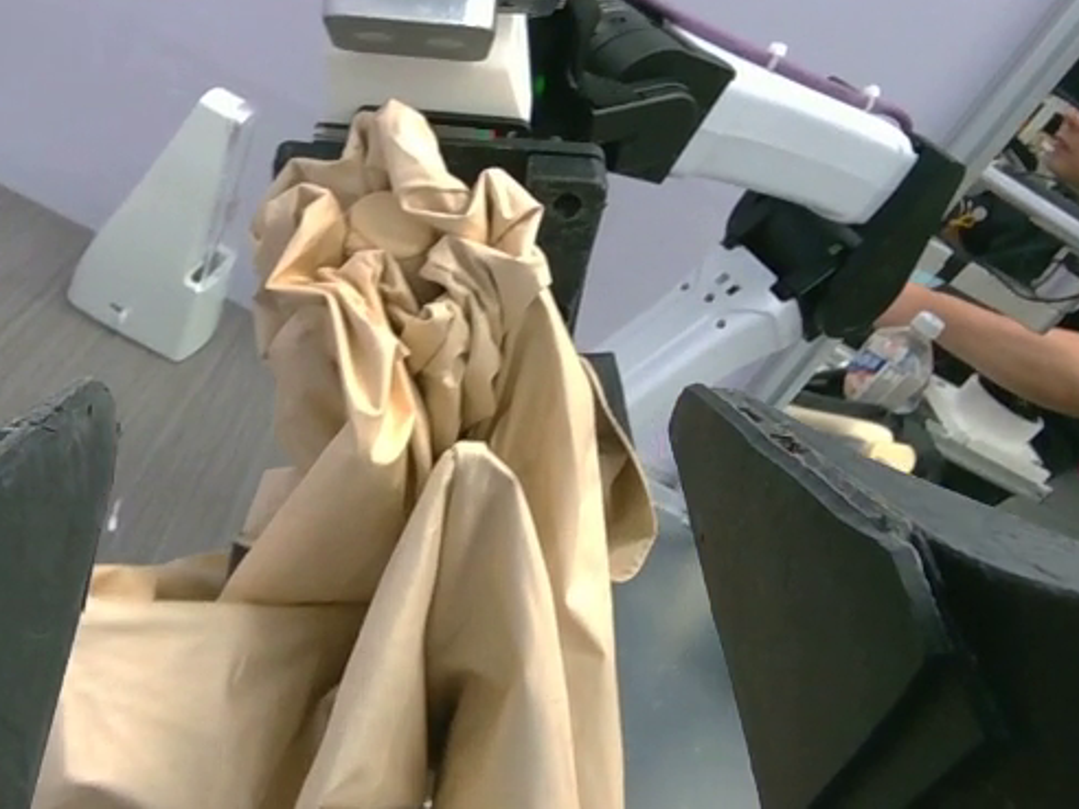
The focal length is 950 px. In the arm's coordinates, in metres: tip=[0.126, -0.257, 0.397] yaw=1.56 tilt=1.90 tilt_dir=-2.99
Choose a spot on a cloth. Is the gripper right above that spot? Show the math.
Cloth: pixel (365, 671)
Spot straight below the gripper: (257, 677)
Gap right in the image ≈ 0.016 m
Gap up in the image ≈ -0.005 m
Image right, in the arm's axes = (cos(yaw), sin(yaw)) = (cos(1.56), sin(1.56)) = (0.011, 1.000)
Image up, in the arm's axes = (-sin(yaw), cos(yaw)) = (-1.000, 0.011)
Move = gap right * image right + gap up * image up = 0.016 * (0.011, 1.000) + (-0.005) * (-1.000, 0.011) = (0.005, 0.016) m
Target = tip + move = (0.126, -0.257) + (0.005, 0.016) = (0.131, -0.241) m
Length of the move = sqrt(0.005^2 + 0.016^2) = 0.017 m
Lined up (within 0.02 m)? 0.017 < 0.02, so yes
